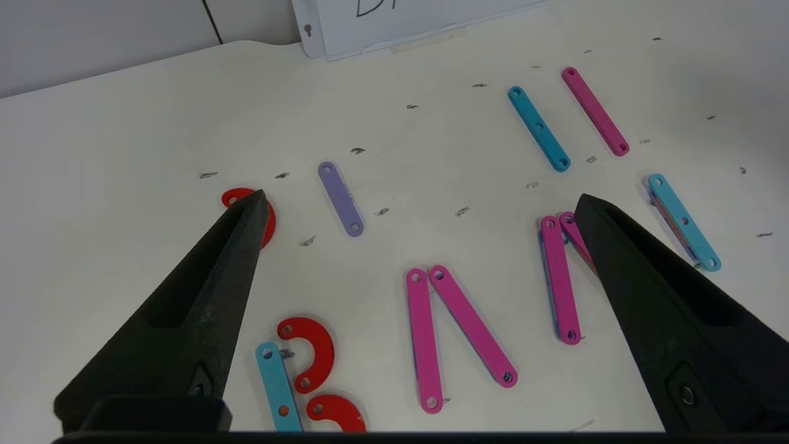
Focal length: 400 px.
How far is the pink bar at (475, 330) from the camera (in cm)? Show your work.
True span ≈ 13.2 cm
Edge pixels: (433, 267), (513, 386)
Span in the image = √((513 - 433)² + (386 - 267)²) = 143 px
Depth = focal length × true span / span in the image = 400 × 13.2 / 143 = 36.9 cm
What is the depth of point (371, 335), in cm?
37.9
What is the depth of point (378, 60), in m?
0.49
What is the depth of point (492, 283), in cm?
40.6
